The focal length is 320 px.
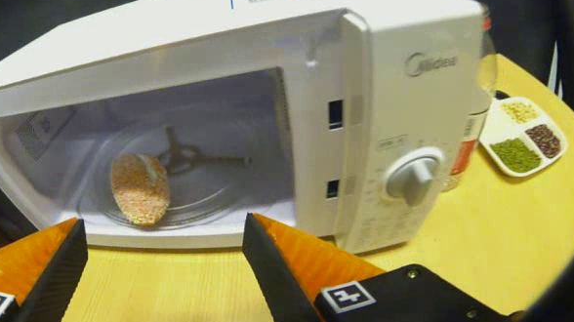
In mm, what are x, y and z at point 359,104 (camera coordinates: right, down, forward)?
(45, -35, 183)

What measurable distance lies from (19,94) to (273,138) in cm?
30.5

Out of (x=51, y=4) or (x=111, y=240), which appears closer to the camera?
(x=111, y=240)

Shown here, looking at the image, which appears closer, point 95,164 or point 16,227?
point 16,227

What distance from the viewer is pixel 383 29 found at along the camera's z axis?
14.1cm

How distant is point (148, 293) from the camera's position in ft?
0.888

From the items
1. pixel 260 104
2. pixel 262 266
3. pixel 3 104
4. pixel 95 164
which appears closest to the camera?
pixel 262 266

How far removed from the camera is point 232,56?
16.9cm

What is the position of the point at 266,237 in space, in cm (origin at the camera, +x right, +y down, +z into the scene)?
(-0.7, 3.8, 13.6)

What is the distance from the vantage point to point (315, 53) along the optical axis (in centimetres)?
17.4

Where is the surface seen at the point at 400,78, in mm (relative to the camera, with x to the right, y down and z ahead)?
(66, -45, 160)

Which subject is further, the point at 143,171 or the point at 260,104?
the point at 260,104

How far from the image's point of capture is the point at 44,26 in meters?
0.394

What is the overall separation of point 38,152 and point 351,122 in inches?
13.02

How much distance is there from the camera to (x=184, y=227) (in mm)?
294

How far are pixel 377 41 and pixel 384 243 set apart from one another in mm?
211

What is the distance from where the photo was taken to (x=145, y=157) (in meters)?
0.317

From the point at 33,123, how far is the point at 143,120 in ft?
0.623

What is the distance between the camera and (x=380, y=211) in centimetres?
23.9

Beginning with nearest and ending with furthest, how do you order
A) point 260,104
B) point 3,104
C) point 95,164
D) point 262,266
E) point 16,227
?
1. point 262,266
2. point 3,104
3. point 16,227
4. point 95,164
5. point 260,104

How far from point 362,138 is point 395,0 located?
9.7 centimetres

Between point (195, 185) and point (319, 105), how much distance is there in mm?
199

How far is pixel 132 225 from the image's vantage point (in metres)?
0.294
